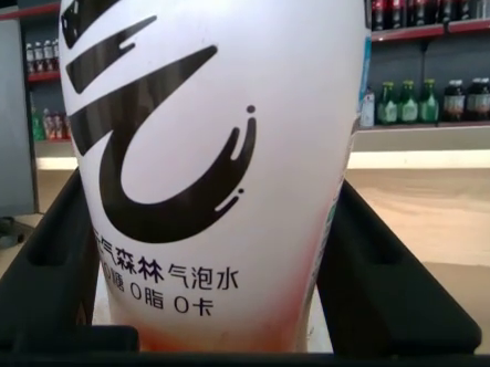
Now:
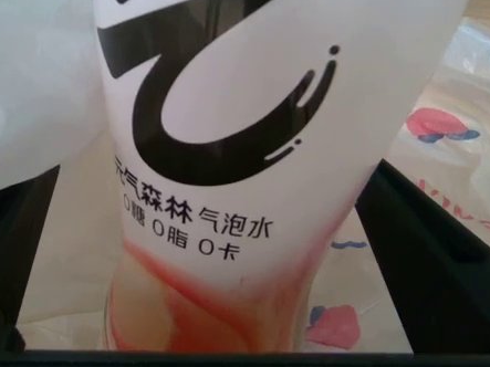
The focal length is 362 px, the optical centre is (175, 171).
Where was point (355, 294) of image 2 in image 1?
out of view
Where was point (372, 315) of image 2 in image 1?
out of view
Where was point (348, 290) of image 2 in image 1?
out of view
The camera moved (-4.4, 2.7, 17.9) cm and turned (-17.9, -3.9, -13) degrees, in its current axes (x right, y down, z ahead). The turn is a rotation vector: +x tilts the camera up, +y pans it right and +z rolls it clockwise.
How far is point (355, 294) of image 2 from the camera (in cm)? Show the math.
Same point in image 1: out of view, so can't triangulate
Estimated depth ≈ 19.1 cm
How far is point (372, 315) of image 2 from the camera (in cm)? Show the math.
Same point in image 1: out of view, so can't triangulate
Estimated depth ≈ 18.1 cm
